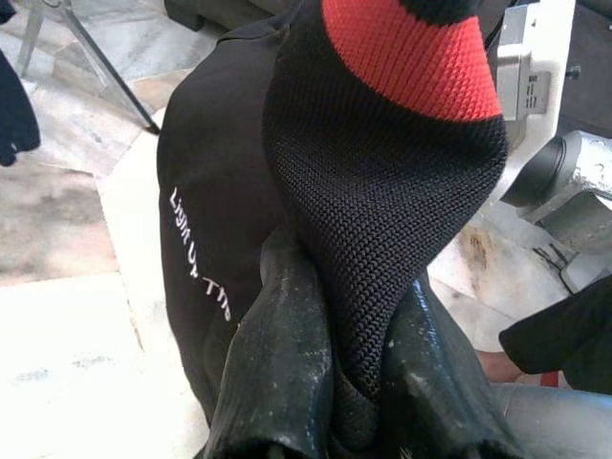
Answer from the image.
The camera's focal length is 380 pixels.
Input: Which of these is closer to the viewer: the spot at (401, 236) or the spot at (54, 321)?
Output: The spot at (401, 236)
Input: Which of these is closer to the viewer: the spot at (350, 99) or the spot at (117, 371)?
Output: The spot at (350, 99)
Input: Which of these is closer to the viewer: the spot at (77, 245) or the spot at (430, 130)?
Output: The spot at (430, 130)
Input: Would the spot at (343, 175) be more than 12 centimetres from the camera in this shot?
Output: No
